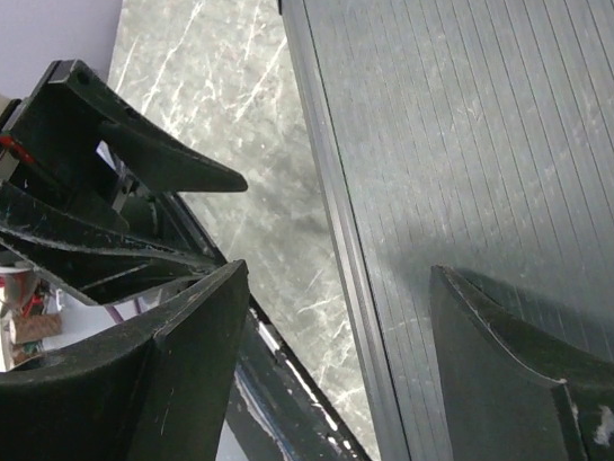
depth check: the spot at pixel x=28, y=240 beyond the spot at pixel x=145, y=284?
Answer: no
Range to the spot at pixel x=403, y=354? Measure in inches.
Answer: roughly 6.7 in
Between the spot at pixel x=50, y=129 and the spot at pixel x=367, y=82, which is at greater depth?
Answer: the spot at pixel x=50, y=129
Out of the spot at pixel x=140, y=126 and the spot at pixel x=397, y=121, which is closer in?
Answer: the spot at pixel x=397, y=121
How far off is the spot at pixel x=145, y=284 from the spot at pixel x=50, y=129? Measure in inches.
Answer: roughly 4.0 in
